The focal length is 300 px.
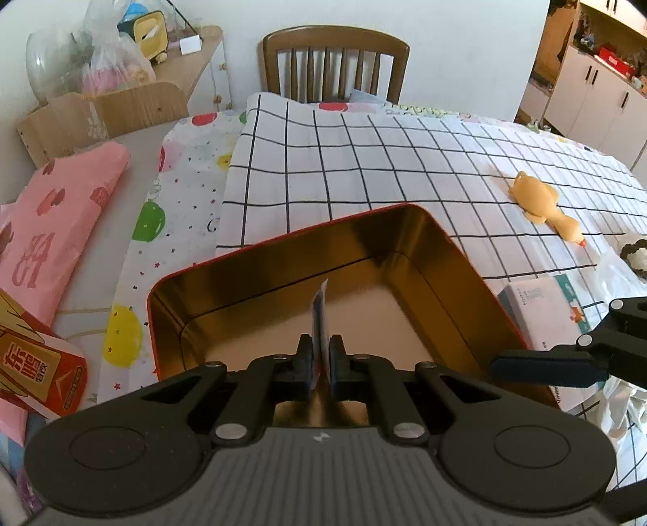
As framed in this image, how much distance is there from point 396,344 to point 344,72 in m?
0.958

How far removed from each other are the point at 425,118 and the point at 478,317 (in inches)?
13.57

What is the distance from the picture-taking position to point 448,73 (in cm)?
93.9

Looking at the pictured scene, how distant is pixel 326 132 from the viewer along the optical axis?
352 mm

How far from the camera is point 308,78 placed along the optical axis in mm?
877

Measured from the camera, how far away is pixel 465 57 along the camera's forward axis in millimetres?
875

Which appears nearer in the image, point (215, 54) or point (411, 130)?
point (411, 130)

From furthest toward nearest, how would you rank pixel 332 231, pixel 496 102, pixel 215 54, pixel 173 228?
1. pixel 496 102
2. pixel 215 54
3. pixel 173 228
4. pixel 332 231

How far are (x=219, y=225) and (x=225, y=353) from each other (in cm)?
11.6

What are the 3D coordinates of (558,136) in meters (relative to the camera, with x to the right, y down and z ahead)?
(0.501, -0.281, 0.441)

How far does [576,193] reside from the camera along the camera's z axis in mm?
330

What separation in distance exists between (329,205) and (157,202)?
0.179 metres

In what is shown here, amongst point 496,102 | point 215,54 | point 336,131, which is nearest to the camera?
point 336,131

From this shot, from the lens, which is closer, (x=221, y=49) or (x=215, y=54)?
(x=215, y=54)

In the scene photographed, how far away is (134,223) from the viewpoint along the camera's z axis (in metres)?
0.264

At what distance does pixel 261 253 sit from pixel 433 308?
129mm

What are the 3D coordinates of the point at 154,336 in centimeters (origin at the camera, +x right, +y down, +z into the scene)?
(-8.5, 3.4, 13.7)

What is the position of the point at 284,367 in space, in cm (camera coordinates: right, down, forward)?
(-1.2, 3.3, 9.8)

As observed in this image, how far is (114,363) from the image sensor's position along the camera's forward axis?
0.599 feet

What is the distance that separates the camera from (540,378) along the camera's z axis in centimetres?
10.2

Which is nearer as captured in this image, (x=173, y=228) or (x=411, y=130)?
(x=173, y=228)

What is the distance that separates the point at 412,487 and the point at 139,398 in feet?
0.232

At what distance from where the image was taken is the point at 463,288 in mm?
179
